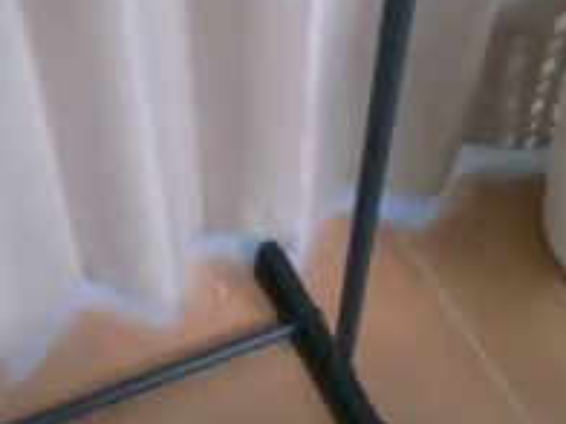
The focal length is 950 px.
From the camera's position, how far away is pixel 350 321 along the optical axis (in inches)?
39.08

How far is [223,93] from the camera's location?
1010 mm

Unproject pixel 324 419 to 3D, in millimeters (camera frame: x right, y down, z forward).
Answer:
(45, 234, 1088)

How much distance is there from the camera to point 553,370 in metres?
1.148

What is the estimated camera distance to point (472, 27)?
3.436ft

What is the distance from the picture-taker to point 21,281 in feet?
3.348

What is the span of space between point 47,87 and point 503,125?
65.1 cm

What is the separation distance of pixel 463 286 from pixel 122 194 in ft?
1.547

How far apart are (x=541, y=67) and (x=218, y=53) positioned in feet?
1.492

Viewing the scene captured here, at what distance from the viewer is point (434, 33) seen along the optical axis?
1051mm

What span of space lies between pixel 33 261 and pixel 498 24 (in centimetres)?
60.8

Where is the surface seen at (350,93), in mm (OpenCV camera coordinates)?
(78, -141, 1126)

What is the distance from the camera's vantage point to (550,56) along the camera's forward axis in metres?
1.193

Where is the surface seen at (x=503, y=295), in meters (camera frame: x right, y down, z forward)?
(0.274, 0.103, 1.213)

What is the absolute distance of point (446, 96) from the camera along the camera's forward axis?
1126 millimetres

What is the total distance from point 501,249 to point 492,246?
0.012 metres

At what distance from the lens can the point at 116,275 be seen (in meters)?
1.113
